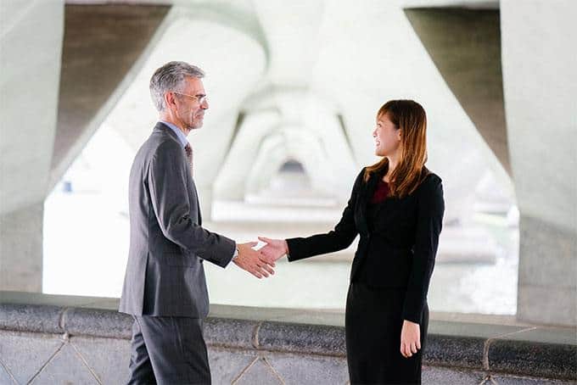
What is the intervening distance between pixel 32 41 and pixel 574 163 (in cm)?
652

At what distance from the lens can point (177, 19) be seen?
41.3 feet

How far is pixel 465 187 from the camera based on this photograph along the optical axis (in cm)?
2233

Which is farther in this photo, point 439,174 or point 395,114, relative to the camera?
point 439,174

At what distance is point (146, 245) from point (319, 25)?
1255cm

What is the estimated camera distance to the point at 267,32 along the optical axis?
15.1m

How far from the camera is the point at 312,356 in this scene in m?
3.33

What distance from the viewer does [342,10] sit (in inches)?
528

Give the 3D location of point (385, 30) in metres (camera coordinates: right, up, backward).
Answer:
(1.74, 2.90, -13.62)

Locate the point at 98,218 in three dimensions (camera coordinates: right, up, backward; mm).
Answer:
(-6122, -832, -24406)

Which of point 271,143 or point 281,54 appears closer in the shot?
point 281,54

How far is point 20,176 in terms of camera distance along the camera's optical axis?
1077 cm

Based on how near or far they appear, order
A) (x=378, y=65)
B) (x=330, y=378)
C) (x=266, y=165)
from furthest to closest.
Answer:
(x=266, y=165)
(x=378, y=65)
(x=330, y=378)

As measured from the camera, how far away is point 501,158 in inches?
420

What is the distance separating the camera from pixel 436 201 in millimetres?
2494

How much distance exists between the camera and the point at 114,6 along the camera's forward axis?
11.5m

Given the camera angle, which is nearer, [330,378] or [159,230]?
[159,230]

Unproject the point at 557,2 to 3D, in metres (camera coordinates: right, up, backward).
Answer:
(2.38, 1.69, -6.72)

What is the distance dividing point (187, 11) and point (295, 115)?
16.2 meters

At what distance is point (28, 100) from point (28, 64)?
655 millimetres

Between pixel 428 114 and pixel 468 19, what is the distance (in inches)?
177

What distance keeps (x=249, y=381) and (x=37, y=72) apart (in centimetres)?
758

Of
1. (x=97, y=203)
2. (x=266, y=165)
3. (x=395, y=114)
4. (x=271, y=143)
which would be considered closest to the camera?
(x=395, y=114)
